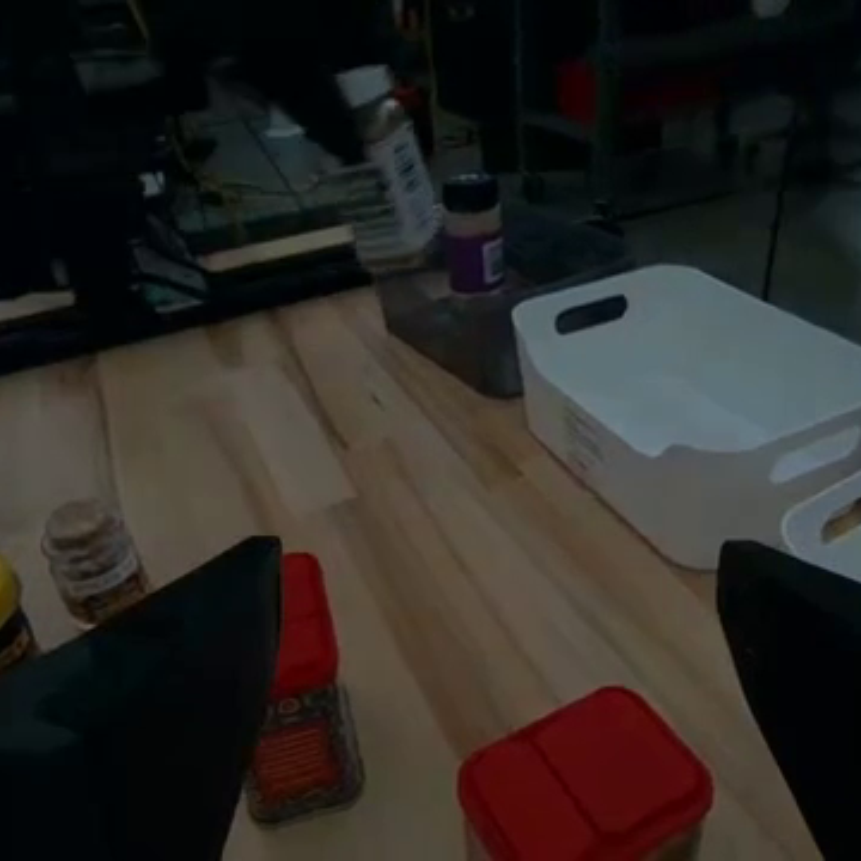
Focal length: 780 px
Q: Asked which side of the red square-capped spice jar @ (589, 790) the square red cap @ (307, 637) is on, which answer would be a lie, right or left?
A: right
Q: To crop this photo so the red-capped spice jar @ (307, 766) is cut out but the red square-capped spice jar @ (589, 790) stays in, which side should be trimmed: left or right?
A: left
